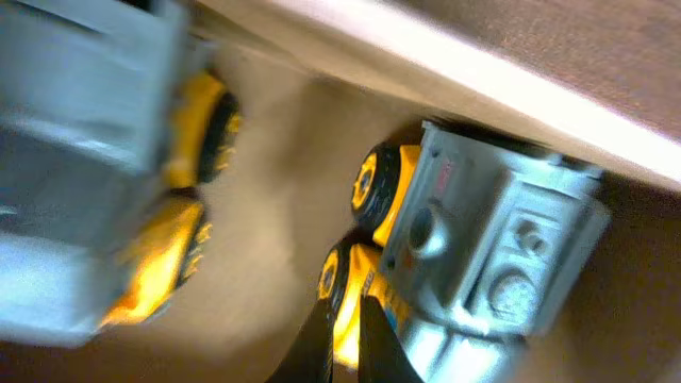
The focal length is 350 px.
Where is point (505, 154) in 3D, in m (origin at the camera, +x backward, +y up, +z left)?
(-0.088, 0.009, -0.043)

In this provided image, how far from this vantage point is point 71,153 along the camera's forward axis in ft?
0.264

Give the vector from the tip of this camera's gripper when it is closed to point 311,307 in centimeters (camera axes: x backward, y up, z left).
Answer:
(-6.8, -2.1, 1.2)

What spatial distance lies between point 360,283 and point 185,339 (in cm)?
9.4

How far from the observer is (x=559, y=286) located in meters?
0.094

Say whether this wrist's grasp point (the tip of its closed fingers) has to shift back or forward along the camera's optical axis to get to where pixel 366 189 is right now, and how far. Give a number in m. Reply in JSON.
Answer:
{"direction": "forward", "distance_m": 0.034}

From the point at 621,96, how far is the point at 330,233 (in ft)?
0.489

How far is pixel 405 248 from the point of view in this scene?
108 millimetres

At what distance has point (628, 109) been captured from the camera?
161 mm

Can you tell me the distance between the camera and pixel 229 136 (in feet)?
0.423

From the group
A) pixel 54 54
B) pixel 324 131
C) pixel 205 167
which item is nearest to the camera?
pixel 54 54

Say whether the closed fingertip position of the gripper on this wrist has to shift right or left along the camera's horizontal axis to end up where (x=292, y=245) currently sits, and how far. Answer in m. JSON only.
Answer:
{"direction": "left", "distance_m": 0.020}

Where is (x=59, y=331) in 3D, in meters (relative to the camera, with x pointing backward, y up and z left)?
(-0.086, -0.036, 0.070)

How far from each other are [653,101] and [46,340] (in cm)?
29.7

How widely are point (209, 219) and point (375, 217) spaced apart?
7.0 centimetres

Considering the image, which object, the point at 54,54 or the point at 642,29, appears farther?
the point at 642,29

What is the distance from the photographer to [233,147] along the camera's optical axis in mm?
136

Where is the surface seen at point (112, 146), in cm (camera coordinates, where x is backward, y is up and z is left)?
(-8.2, 1.1, 5.4)

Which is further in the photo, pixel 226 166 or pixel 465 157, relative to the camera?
pixel 226 166

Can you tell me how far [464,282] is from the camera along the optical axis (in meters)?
0.092

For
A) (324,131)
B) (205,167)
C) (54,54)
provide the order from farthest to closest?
(324,131)
(205,167)
(54,54)

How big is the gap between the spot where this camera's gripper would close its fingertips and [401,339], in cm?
2.0

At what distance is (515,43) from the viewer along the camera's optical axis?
14.5 centimetres

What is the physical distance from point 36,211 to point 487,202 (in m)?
0.108

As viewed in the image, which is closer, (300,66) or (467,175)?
(467,175)

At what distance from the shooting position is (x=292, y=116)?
138 millimetres

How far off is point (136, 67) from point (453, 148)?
8.6cm
